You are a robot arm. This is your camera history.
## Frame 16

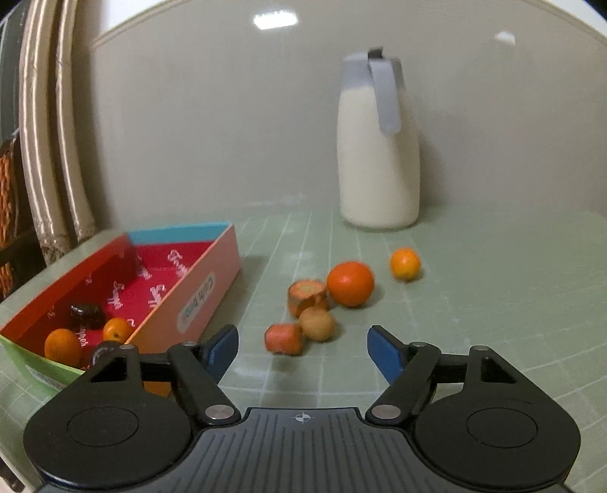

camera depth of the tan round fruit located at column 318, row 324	20.2 centimeters
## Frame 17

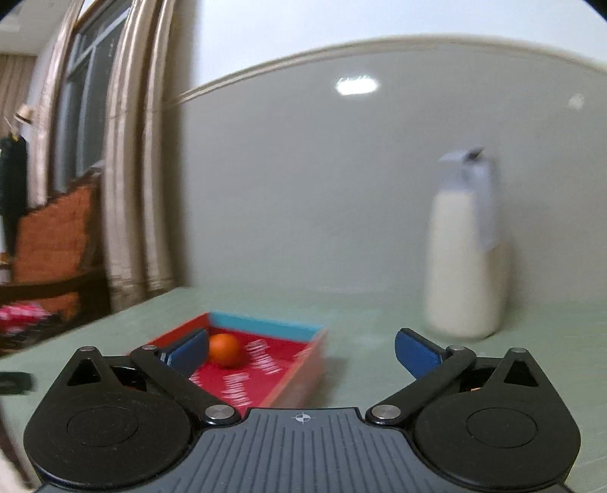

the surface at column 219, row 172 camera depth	65.6 centimeters
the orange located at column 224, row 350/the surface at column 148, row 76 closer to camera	the orange located at column 224, row 350
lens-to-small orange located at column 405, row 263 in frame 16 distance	26.7 centimeters
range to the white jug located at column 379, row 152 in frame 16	35.6 centimeters
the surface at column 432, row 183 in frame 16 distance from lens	50.7 centimeters
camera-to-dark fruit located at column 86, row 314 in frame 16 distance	22.2 centimeters
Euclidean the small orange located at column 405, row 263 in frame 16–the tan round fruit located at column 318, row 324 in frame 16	11.9 centimeters
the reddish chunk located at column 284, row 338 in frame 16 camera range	19.1 centimeters
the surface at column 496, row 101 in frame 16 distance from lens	40.9 centimeters
